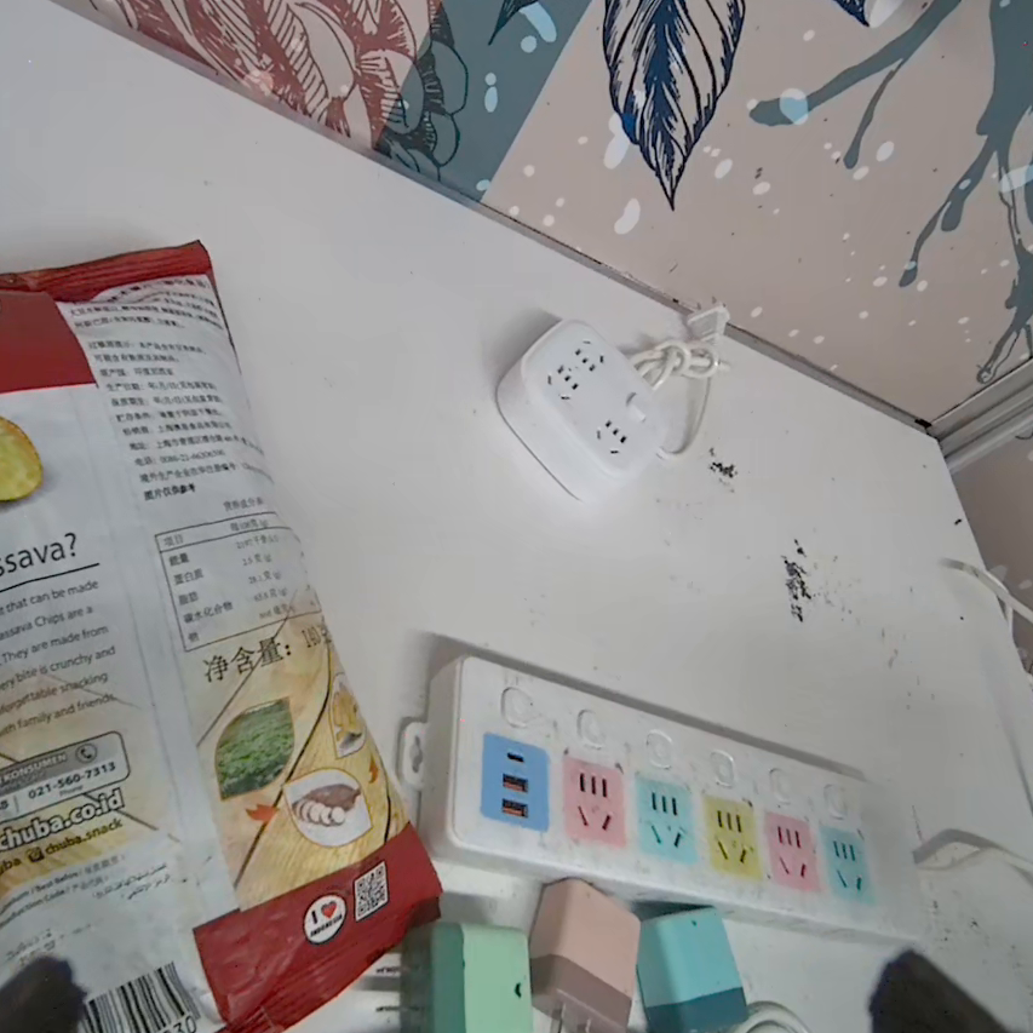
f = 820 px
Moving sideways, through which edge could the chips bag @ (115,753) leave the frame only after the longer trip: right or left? right
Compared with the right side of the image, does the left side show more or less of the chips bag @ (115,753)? more
